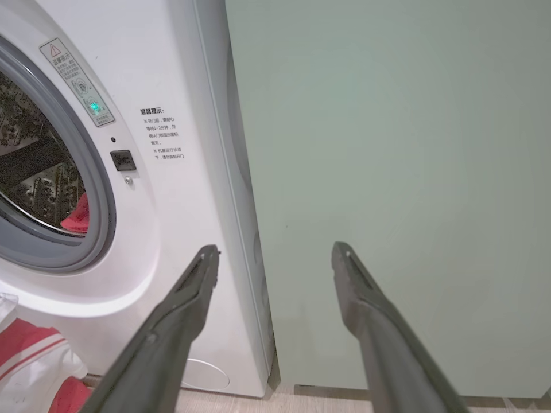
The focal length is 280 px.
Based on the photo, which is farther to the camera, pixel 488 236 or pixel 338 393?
pixel 338 393

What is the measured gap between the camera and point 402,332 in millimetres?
68

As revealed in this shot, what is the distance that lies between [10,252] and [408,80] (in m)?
0.579

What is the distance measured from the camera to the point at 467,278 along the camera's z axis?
0.994 feet

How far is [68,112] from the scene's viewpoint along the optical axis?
0.274 meters

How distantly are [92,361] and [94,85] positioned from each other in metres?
0.535

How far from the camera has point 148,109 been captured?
0.786ft

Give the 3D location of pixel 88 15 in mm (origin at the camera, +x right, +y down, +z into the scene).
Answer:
(-145, -148, 205)

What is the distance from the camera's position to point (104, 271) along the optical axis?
1.316 feet

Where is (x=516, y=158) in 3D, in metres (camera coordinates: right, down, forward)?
(0.204, -0.041, 0.231)

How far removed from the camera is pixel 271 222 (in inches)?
11.57

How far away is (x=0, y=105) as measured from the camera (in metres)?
0.534

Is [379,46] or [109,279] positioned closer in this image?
[379,46]

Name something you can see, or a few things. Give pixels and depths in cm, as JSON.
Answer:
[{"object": "pale green cabinet", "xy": [422, 172], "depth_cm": 24.7}, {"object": "garment", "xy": [80, 216], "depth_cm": 49.8}, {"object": "warning-triangle sticker", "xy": [76, 80], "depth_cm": 25.3}, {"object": "washing machine", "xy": [176, 230], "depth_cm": 31.0}]

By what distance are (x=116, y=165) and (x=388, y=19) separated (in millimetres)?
285

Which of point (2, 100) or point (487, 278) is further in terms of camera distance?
point (2, 100)

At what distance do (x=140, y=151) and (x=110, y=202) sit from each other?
10.8cm

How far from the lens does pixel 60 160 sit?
0.655 meters
